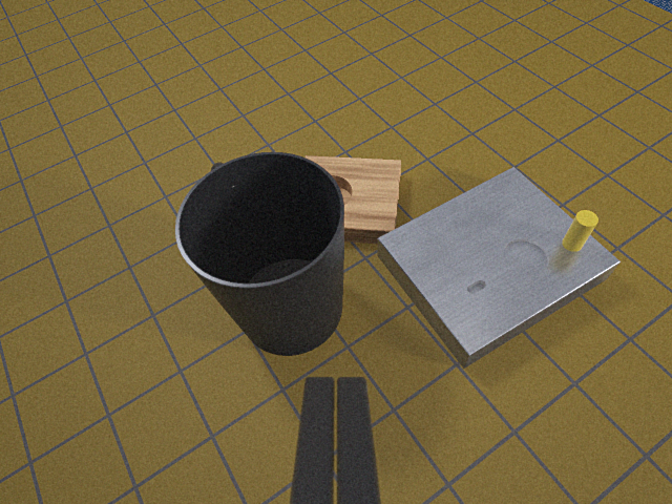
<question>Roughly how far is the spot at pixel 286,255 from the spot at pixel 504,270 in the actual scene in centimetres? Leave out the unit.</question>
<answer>15.0</answer>
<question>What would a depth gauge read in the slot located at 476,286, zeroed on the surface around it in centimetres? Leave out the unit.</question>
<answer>0.4</answer>
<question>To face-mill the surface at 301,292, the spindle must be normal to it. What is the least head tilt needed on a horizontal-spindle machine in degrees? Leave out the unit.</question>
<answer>4</answer>
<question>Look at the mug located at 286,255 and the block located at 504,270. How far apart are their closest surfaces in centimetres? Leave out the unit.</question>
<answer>3.6</answer>
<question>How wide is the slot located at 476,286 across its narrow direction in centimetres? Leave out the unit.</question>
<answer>0.6</answer>
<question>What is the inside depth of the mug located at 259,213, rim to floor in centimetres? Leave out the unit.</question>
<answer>9.9</answer>
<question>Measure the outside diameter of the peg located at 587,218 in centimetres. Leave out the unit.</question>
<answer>1.3</answer>
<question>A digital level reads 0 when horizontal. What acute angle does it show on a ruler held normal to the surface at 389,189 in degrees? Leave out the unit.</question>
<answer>90</answer>
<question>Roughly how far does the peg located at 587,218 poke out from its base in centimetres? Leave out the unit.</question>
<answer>2.8</answer>
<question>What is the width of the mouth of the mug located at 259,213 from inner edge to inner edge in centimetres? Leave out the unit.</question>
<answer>8.4</answer>
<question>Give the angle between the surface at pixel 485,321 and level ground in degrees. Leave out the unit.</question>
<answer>0</answer>
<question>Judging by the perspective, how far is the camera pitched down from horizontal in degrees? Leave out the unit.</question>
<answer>56</answer>
